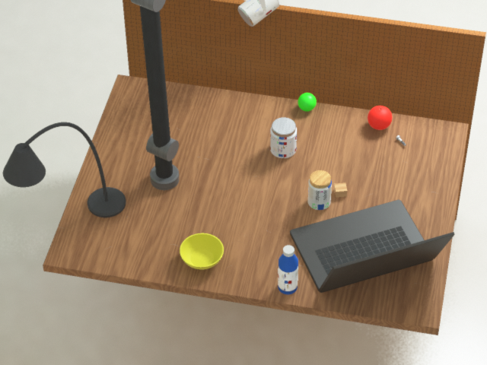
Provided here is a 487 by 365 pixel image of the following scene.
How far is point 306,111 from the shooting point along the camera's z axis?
4.356m

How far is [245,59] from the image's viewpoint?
14.808 feet

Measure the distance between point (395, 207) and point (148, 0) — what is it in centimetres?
99.0

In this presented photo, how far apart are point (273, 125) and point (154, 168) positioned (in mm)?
374

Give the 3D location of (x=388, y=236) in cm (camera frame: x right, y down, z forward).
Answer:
(41.0, 15.4, 399.6)

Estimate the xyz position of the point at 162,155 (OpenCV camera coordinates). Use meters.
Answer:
(-0.231, -0.077, 4.030)

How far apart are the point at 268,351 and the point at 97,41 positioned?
1.614 m

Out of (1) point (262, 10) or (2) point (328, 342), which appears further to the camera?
(2) point (328, 342)

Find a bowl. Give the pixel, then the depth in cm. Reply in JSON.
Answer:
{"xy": [202, 251], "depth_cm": 397.6}

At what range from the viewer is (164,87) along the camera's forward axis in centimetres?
386.2

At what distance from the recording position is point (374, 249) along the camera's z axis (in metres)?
3.966

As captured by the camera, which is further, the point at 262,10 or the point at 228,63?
the point at 228,63

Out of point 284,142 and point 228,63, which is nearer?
point 284,142

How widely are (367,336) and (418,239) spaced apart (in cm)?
64.3

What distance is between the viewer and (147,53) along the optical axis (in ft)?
12.320

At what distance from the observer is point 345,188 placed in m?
4.106

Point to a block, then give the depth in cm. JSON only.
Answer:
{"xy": [340, 190], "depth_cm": 410.0}

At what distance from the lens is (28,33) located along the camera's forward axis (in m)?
5.529

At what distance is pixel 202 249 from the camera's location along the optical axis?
3.980m
